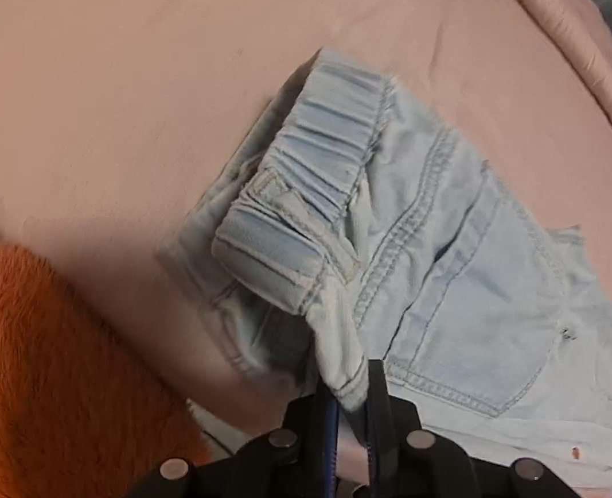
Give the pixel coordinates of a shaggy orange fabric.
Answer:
[38, 394]

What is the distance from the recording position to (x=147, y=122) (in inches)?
6.02

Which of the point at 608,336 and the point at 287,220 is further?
the point at 608,336

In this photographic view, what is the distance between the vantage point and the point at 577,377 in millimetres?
208

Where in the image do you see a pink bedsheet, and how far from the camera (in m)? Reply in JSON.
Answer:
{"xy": [124, 78], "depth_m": 0.153}

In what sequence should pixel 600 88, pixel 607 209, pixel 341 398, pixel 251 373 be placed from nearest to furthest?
pixel 341 398, pixel 251 373, pixel 607 209, pixel 600 88

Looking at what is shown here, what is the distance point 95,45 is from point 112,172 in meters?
0.091

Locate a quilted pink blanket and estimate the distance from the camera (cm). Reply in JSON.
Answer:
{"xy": [611, 78], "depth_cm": 44.7}

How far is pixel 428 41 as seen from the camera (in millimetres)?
262

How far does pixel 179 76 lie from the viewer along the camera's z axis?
0.542ft

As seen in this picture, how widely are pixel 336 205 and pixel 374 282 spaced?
38 mm

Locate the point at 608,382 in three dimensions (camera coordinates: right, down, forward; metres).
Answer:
(0.296, 0.126, 0.230)

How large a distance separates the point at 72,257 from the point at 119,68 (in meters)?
0.105

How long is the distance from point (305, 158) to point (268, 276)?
4.7cm

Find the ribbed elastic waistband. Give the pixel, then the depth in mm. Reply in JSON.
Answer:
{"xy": [319, 158], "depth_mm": 128}

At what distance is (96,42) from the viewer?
151 millimetres

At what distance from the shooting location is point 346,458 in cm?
13.1

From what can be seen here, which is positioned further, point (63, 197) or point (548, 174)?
point (548, 174)

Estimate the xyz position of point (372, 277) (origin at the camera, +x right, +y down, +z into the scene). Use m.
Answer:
(0.027, 0.012, 0.141)

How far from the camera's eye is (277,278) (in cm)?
10.5

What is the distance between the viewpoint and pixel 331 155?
0.129 meters
